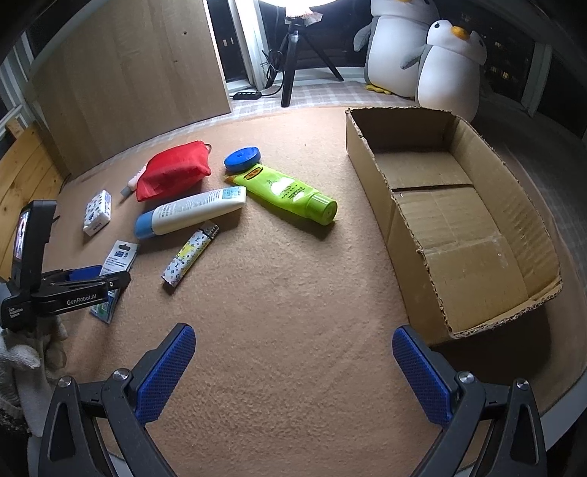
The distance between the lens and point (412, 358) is 0.081 meters.
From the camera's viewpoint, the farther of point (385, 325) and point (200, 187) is point (200, 187).
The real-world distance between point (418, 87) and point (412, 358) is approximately 0.432 meters.
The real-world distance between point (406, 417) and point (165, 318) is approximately 0.244 meters.
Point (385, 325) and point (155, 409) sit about 0.176 meters from each other.
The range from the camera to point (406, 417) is 0.131 meters.
